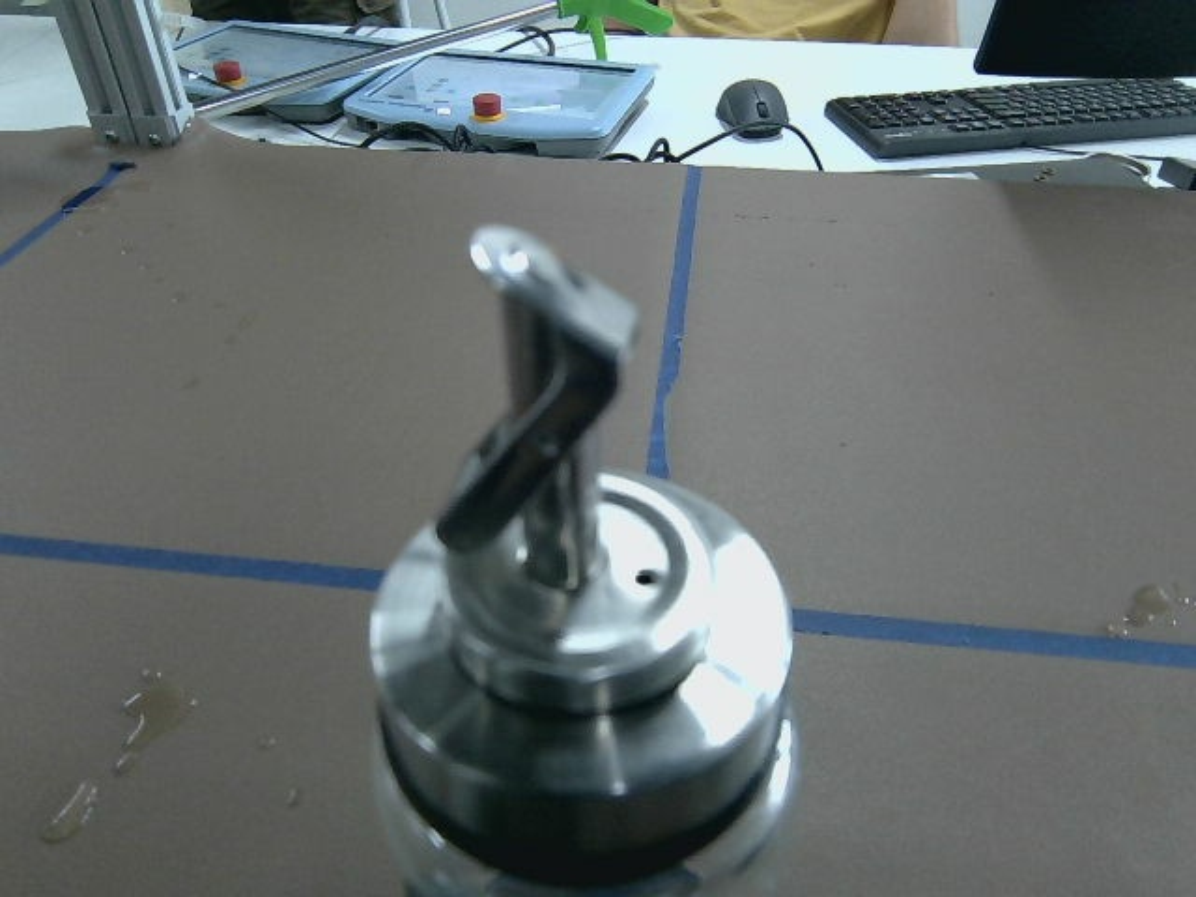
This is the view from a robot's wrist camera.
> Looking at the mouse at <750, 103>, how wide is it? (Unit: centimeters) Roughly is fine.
I'd estimate 7 cm.
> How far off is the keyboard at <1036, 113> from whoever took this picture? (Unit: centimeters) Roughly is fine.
The depth is 93 cm.
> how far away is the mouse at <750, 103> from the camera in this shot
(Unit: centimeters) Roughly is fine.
94 cm or so.
